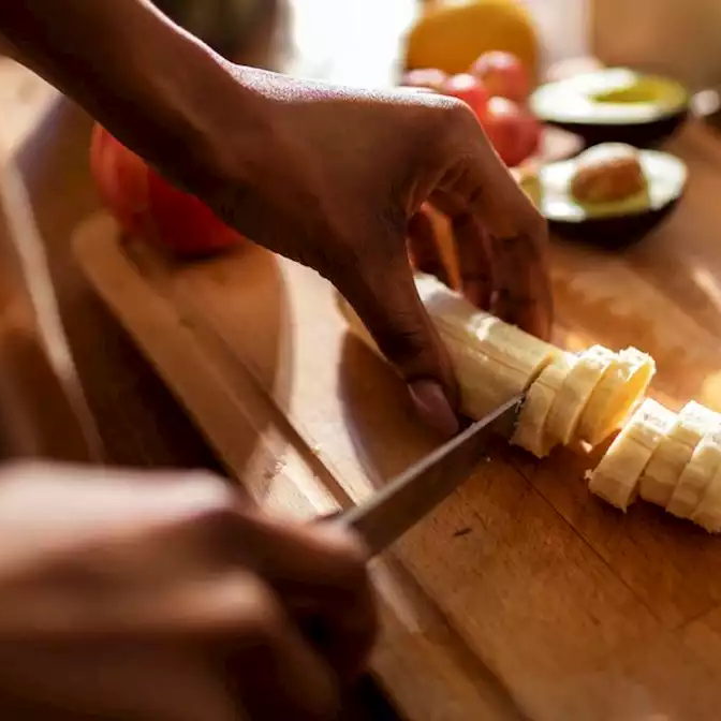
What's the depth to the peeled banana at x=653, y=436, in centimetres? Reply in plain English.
It's about 45.5 cm away.
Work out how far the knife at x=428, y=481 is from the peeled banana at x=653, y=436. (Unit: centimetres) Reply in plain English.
Just about 7.4 cm.
